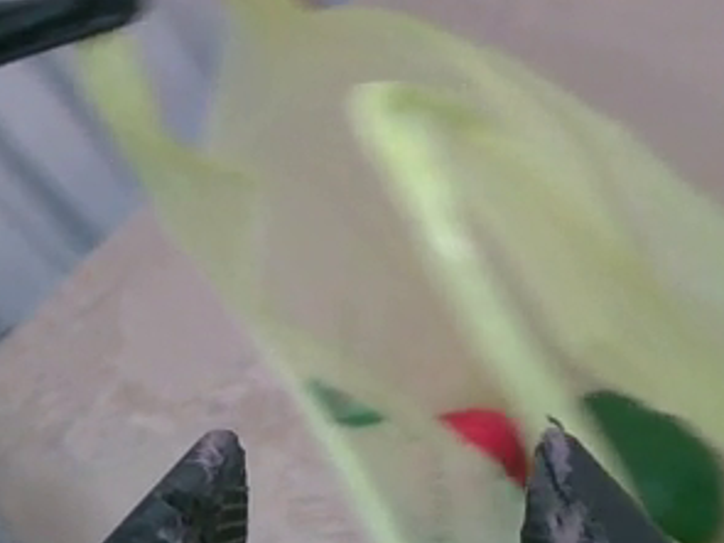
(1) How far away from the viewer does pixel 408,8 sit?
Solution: 80.6 cm
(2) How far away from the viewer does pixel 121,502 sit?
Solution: 61.6 cm
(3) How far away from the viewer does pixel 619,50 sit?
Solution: 66.3 cm
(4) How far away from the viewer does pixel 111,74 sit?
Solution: 24.5 cm
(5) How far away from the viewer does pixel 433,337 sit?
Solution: 58.4 cm
